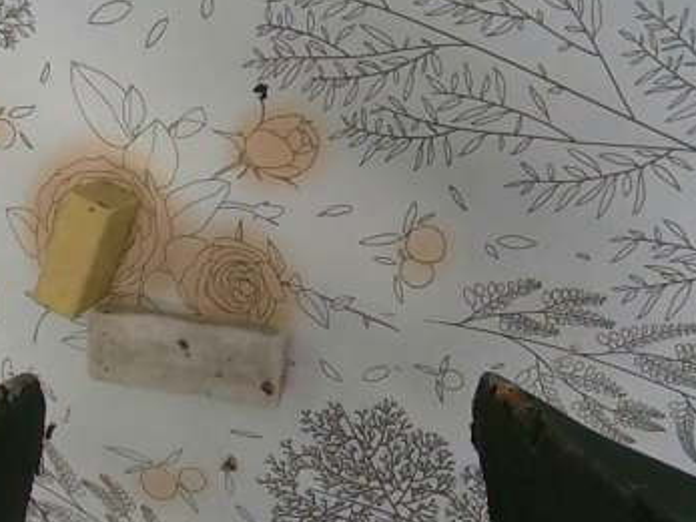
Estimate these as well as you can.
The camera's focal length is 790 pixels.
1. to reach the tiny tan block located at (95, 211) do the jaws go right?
No.
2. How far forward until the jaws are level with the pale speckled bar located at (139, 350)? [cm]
4.3 centimetres.
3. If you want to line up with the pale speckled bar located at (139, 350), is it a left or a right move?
Left.
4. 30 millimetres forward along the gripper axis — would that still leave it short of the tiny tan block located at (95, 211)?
Yes.
